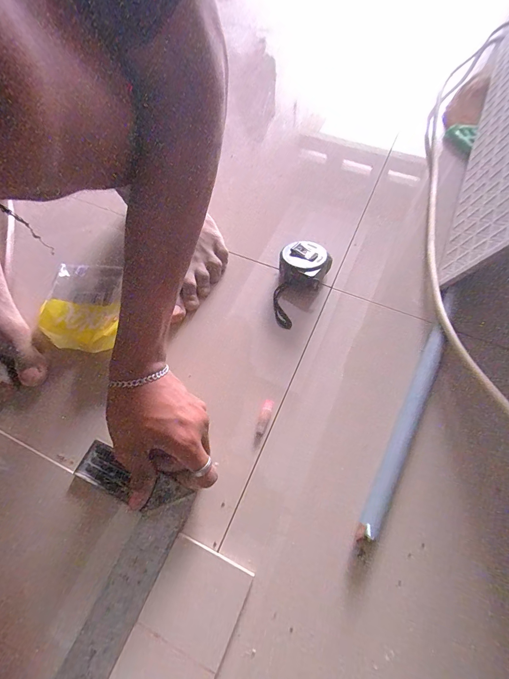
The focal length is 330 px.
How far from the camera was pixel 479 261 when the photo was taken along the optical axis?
0.370 m

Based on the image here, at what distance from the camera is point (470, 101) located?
21.90 inches

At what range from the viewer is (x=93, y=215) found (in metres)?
0.536

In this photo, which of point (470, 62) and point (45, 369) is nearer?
point (45, 369)

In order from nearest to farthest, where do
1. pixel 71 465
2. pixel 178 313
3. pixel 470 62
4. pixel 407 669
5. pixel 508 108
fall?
pixel 407 669 → pixel 71 465 → pixel 178 313 → pixel 508 108 → pixel 470 62

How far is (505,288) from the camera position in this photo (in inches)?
15.21

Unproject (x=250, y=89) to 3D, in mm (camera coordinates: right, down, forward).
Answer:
(-8, -471, 621)

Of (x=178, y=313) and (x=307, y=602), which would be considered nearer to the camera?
(x=307, y=602)

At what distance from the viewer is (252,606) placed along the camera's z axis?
0.302 m

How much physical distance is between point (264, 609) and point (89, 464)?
0.222 m

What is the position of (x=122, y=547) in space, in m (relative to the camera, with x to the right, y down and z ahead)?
(-0.126, 0.198, 0.315)

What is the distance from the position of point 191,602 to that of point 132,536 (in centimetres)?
8.1

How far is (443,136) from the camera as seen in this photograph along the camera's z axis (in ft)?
1.867

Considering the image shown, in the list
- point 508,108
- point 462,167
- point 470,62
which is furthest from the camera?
point 470,62

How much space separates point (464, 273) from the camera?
0.390 meters

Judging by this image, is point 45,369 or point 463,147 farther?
point 463,147

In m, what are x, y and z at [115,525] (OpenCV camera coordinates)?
(-0.136, 0.183, 0.324)

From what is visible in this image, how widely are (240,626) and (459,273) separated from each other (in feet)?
1.423

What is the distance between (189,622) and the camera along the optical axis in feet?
0.964

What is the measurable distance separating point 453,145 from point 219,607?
2.370 ft

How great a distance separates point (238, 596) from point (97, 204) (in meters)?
0.551

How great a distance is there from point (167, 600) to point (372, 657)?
0.605 feet

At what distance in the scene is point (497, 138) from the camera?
45.5 centimetres
